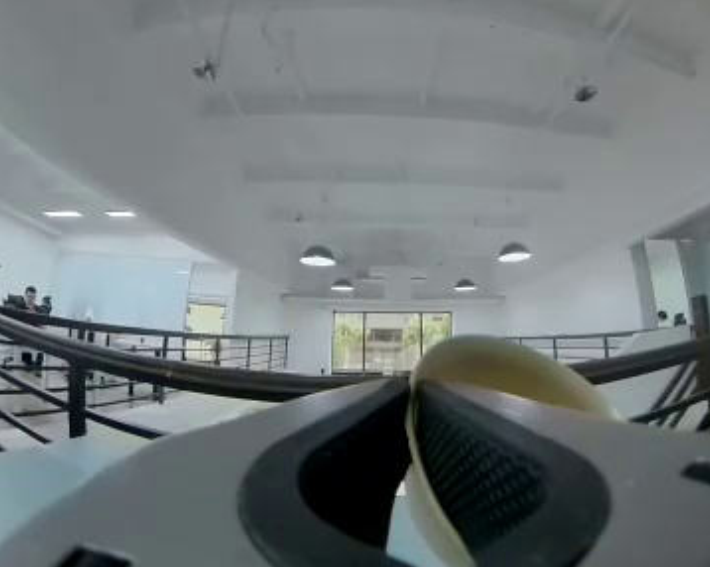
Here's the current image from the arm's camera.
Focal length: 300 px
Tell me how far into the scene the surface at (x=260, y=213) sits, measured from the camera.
The range from the camera to the surface at (x=260, y=213) is 576.0 cm.
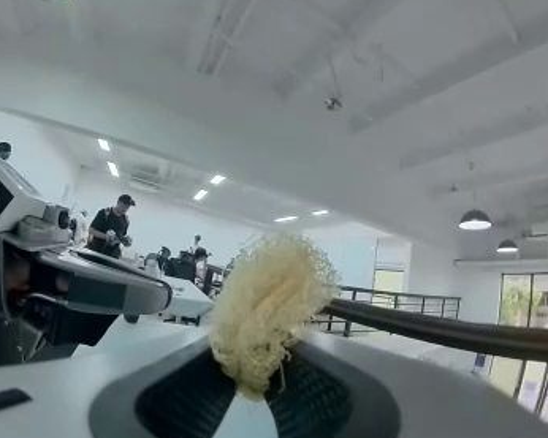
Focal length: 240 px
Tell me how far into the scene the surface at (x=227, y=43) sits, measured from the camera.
The range from the camera to the surface at (x=227, y=43) is 229.5 cm.
